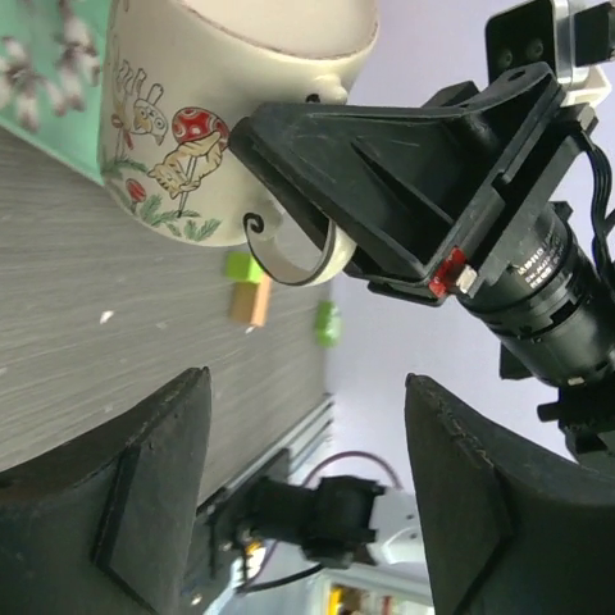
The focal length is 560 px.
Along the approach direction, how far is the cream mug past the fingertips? 9.8 centimeters
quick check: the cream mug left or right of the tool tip left
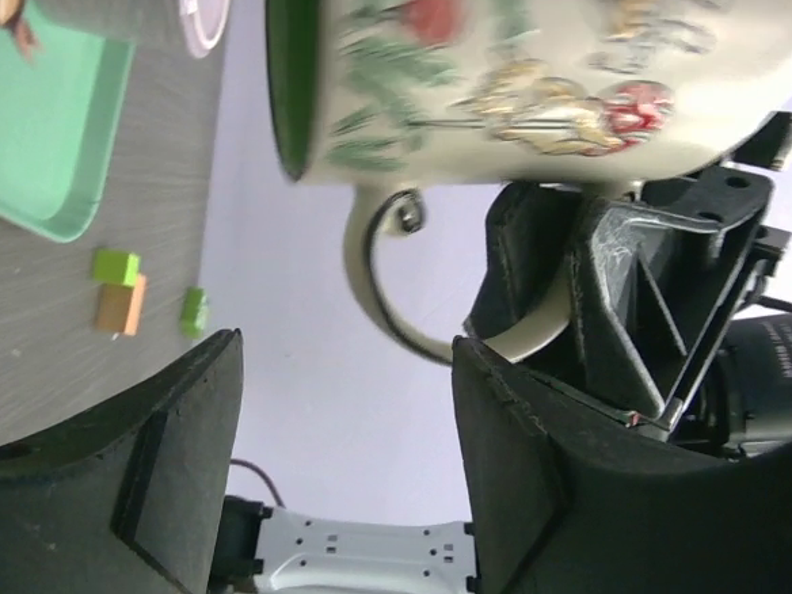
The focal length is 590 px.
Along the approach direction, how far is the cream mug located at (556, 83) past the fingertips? 2.2 centimeters
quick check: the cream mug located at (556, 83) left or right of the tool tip right
